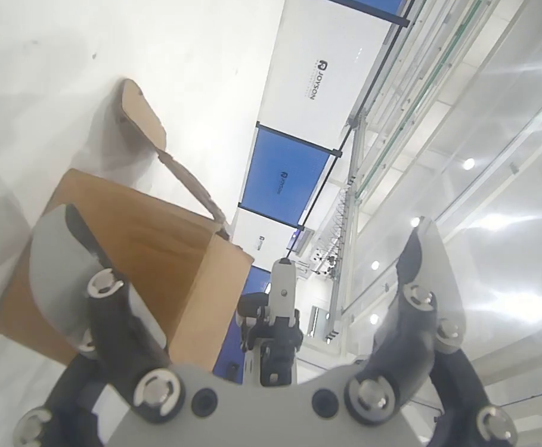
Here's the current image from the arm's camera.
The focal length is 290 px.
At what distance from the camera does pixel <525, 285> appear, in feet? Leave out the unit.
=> 12.8
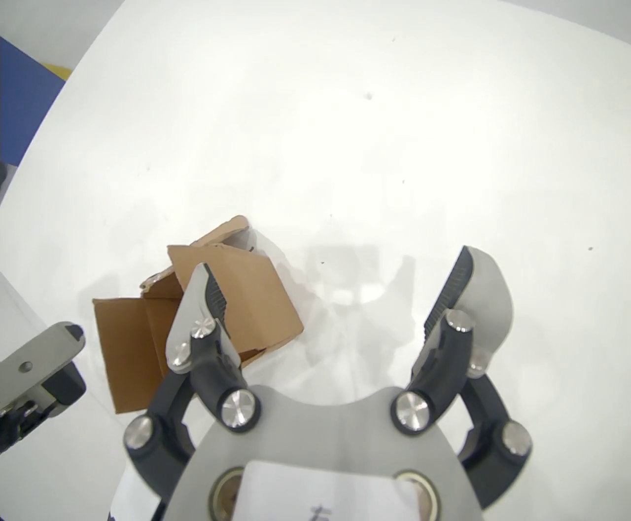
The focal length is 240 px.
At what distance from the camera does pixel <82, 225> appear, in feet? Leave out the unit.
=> 1.0
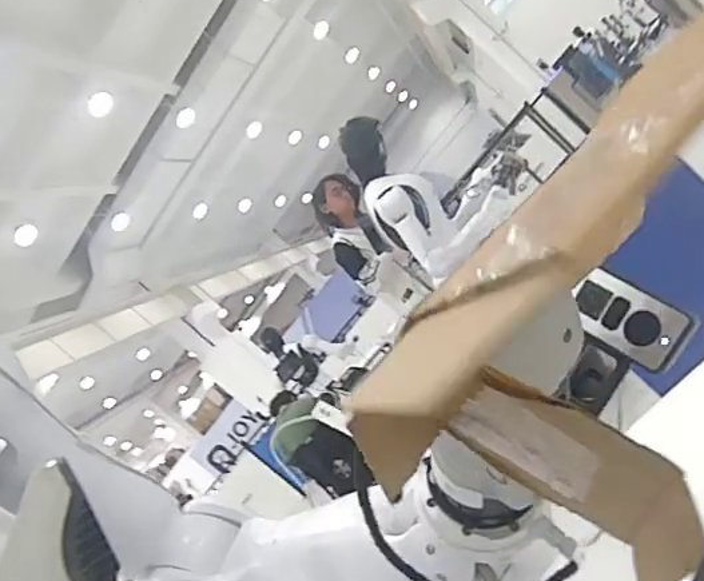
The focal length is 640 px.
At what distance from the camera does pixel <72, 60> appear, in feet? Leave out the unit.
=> 16.5
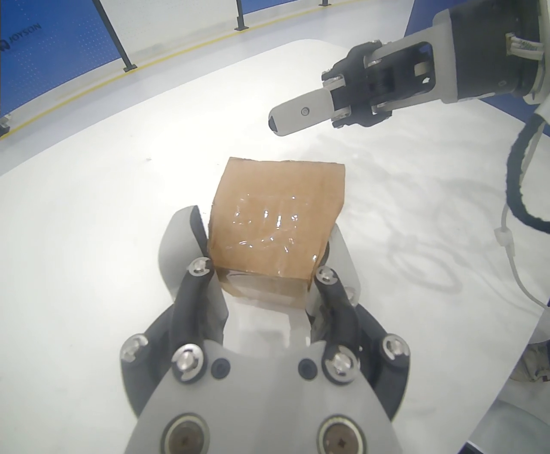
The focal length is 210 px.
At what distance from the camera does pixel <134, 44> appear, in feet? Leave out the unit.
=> 6.8
